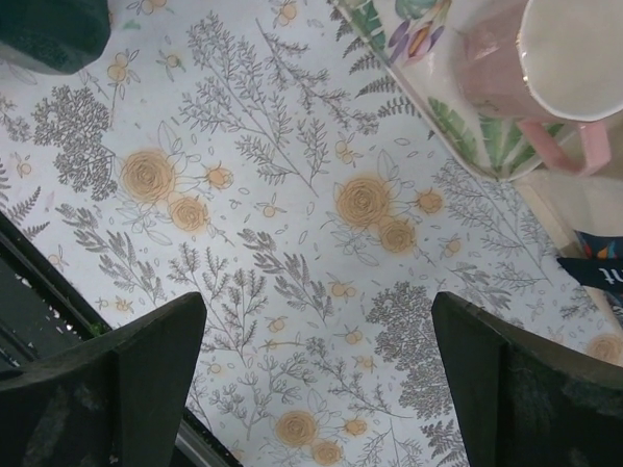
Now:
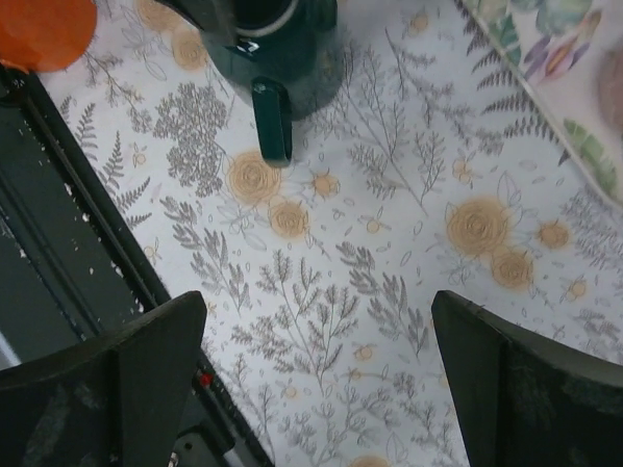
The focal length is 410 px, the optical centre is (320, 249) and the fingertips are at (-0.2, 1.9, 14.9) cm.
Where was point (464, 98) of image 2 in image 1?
[338, 83]
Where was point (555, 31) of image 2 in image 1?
[413, 15]
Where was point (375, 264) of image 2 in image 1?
[276, 245]
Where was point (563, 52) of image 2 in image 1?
[422, 35]
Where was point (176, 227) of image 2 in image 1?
[78, 232]
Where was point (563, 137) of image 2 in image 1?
[427, 115]
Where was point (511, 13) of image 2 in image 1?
out of view
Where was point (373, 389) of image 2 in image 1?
[289, 355]
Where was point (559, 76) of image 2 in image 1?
[421, 57]
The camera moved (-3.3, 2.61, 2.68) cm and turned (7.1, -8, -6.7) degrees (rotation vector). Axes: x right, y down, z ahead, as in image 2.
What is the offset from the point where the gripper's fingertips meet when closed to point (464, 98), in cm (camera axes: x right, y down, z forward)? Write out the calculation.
In image 1: (338, 83)
Lens distortion: small
Without the rotation = (338, 83) rotated by (-7.1, 8, 6.7) degrees = (410, 143)
Shift in x = 410 - 464 = -54 px
Pixels from centre = 410 - 320 = 90 px
Depth = (focal length × move right - pixels from centre × move ahead) / shift = (410 × (-3.3) - 90 × 2.68) / (-54) = (-1353 - 241.2) / (-54) = -1594.2 / (-54) = 29.5 cm
Right of the camera ≈ 10.4 cm
Down from the camera ≈ -11.0 cm
From the fingertips = (right, down, depth) - fingertips = (10.4, -11.0, 29.5) - (-0.2, 1.9, 14.9) = (10.6, -12.9, 14.6) cm
Between the fingers? no
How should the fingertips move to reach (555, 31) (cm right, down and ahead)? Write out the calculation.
In image 1: (413, 15)
Lens distortion: small
Without the rotation = (413, 15) rotated by (-7.1, 8, 6.7) degrees = (492, 85)
Shift in x = 492 - 555 = -63 px
Pixels from centre = 492 - 320 = 172 px
Depth = (focal length × move right - pixels from centre × move ahead) / shift = (410 × (-3.3) - 172 × 2.68) / (-63) = (-1353 - 460.96) / (-63) = -1813.96 / (-63) = 28.8 cm
Right of the camera ≈ 16.8 cm
Down from the camera ≈ -15.6 cm
From the fingertips = (right, down, depth) - fingertips = (16.8, -15.6, 28.8) - (-0.2, 1.9, 14.9) = (17.0, -17.5, 13.9) cm
Between the fingers? no
